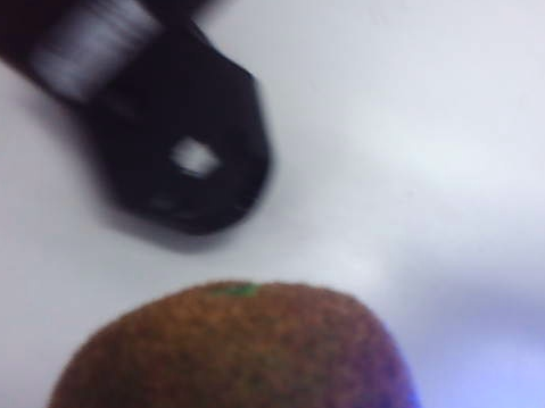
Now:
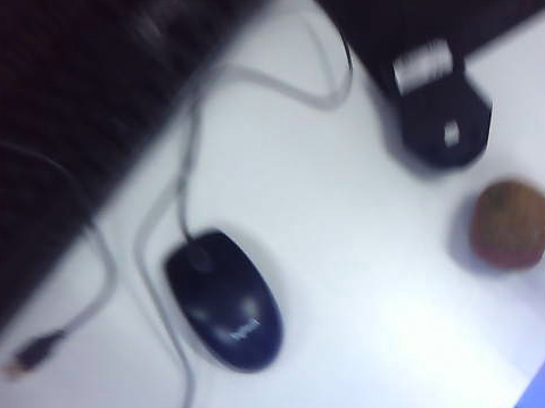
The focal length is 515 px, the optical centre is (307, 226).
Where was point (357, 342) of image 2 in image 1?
out of view
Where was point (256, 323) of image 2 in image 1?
out of view
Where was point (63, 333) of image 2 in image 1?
out of view
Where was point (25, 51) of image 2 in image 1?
out of view
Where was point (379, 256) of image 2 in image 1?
out of view
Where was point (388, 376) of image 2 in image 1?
out of view
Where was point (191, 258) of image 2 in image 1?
out of view
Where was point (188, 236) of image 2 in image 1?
out of view
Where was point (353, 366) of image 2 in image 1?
out of view
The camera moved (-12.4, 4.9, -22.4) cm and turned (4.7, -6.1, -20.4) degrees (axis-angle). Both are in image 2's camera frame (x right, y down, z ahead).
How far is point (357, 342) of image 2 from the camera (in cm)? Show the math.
Match in image 1: out of view, so can't triangulate
Depth by eye: about 39.8 cm
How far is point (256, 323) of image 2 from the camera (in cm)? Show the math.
Match in image 1: out of view, so can't triangulate
Depth by eye: about 36.3 cm
